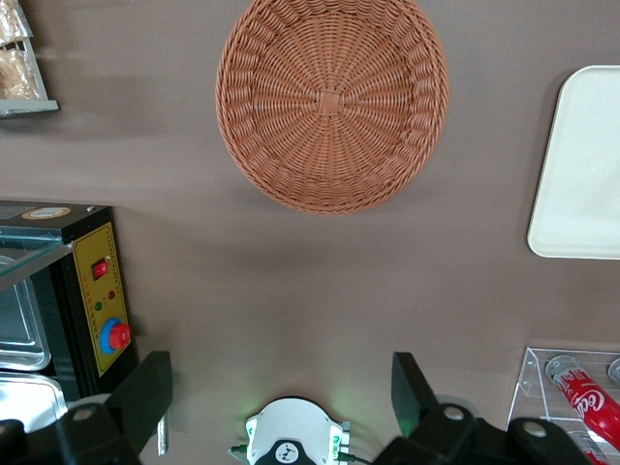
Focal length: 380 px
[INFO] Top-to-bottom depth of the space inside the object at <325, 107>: 0.045 m
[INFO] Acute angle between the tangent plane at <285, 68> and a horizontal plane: 2 degrees
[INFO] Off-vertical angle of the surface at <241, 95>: 31 degrees
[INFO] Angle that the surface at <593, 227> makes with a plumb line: 90 degrees
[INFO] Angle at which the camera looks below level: 70 degrees
